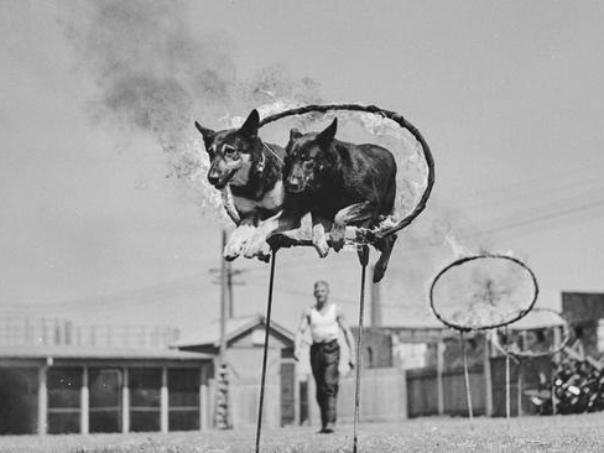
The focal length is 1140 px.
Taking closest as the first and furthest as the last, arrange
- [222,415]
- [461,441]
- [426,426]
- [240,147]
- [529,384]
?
[240,147]
[461,441]
[426,426]
[529,384]
[222,415]

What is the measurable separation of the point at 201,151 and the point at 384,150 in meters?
1.88

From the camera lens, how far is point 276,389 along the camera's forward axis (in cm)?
4046

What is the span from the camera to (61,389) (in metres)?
43.5

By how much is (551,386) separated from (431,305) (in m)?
15.2

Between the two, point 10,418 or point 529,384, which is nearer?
point 529,384

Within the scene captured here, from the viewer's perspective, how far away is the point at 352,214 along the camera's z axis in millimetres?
10119

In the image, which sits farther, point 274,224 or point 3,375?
point 3,375

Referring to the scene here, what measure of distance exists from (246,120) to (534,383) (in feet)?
79.5

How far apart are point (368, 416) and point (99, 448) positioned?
2730 centimetres

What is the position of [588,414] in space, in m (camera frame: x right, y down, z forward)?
(6.76, 4.42, 26.90)

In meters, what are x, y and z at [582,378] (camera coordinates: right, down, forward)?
(7.46, 4.04, 30.36)

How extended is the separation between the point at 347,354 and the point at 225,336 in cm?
3339

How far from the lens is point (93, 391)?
1727 inches

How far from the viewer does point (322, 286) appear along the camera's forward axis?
17107 mm

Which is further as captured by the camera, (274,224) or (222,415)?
(222,415)

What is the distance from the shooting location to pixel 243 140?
32.5 ft

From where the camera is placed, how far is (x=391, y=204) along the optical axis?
11.2m

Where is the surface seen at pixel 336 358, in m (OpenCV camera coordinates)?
(0.51, 1.99, 17.29)

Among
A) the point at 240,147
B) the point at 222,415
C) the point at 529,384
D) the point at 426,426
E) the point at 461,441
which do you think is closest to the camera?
the point at 240,147

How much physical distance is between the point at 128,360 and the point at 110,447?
3120 cm

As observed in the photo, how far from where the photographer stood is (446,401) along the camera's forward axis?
124 feet

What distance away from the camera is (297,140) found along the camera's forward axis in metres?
9.77
